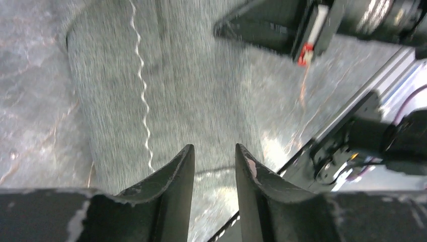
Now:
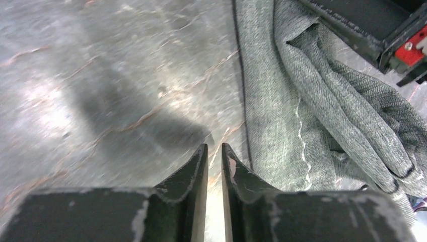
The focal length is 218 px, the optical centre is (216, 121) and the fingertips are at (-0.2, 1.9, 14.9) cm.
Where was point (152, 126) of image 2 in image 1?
[16, 180]
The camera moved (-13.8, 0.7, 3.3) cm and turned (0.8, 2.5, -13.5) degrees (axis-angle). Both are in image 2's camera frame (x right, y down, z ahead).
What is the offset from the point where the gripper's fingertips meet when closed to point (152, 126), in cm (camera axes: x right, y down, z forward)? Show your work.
In image 1: (16, 180)
Lens distortion: small
Without the rotation = (16, 180) rotated by (-0.8, -2.5, 13.5) degrees = (-12, 134)
Parallax in x = -12 - 152 = -164 px
Pixels from centre = -12 - 216 = -228 px
Depth = (focal length × move right - pixels from centre × move ahead) / parallax = (218 × (-13.8) - (-228) × 3.3) / (-164) = (-3008.4 - (-752.4)) / (-164) = -2256 / (-164) = 13.8 cm
Right of the camera = (x - centre x) × depth / focal length = (152 - 216) × 13.8 / 218 = -4.1 cm
Down from the camera = (y - centre y) × depth / focal length = (126 - 121) × 13.8 / 218 = 0.3 cm
Offset = (right, down, depth) - fingertips = (-4.1, 0.3, 13.8) - (-0.2, 1.9, 14.9) = (-3.9, -1.6, -1.1) cm
Would closing now pinch that exact spot? no
